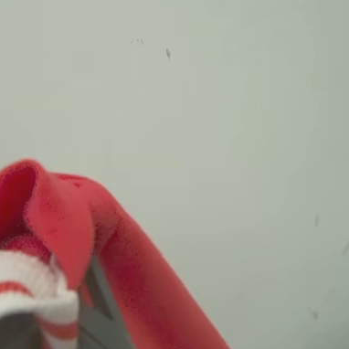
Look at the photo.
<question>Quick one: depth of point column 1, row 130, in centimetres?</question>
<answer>55.0</answer>
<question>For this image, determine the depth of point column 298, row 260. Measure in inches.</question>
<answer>22.1</answer>
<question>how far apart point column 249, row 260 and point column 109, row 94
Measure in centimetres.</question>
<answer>26.0</answer>
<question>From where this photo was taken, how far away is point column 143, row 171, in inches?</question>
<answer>21.6</answer>
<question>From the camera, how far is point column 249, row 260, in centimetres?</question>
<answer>56.8</answer>
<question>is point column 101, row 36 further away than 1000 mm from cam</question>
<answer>No</answer>
